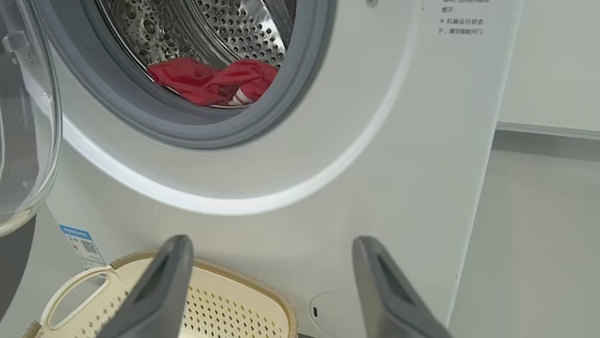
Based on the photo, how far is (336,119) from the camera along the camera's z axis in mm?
358

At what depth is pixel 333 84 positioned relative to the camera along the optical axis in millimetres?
345

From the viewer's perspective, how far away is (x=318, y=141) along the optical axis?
1.229ft

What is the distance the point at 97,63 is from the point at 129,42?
7.2cm

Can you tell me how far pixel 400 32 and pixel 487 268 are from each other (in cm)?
47.1

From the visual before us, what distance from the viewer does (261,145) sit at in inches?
15.75

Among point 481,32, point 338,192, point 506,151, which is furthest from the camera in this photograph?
point 506,151

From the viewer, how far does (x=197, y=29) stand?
719 millimetres

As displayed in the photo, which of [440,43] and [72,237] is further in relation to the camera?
[72,237]

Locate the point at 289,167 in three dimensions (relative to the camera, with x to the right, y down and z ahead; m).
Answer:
(-0.010, -0.001, 0.398)

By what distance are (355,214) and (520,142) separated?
0.704 meters

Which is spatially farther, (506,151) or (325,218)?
(506,151)

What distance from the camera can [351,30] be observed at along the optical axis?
0.320m

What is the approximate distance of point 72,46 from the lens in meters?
0.411

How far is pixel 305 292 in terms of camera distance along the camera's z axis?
0.467 metres

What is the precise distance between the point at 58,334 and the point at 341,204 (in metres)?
0.348

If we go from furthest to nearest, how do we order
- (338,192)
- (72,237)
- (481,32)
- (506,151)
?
(506,151)
(72,237)
(338,192)
(481,32)

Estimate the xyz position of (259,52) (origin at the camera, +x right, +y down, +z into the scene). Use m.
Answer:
(-0.070, -0.199, 0.729)

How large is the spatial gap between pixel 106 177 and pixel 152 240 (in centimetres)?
10.0

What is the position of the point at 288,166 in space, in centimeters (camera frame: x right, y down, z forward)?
(-1.2, -0.2, 39.9)

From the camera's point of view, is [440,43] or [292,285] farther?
[292,285]

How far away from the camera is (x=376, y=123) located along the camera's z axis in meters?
0.336

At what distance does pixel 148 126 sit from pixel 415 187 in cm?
27.6
